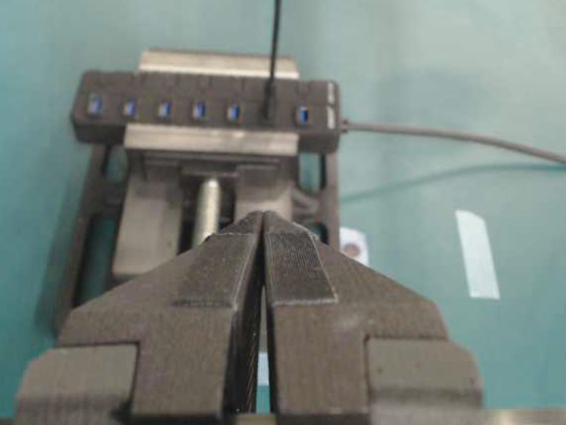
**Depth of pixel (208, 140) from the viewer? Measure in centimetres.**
Its depth is about 31.9 cm.

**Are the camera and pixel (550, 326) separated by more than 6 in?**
yes

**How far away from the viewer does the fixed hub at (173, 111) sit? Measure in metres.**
The camera is 0.328 m from the fixed hub at (173, 111).

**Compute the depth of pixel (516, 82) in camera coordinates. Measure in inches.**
I'd say 16.2 in.

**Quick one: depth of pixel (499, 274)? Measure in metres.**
Pixel (499, 274) sits about 0.333 m away.

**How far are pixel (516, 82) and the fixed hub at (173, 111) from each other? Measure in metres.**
My estimate is 0.228 m.

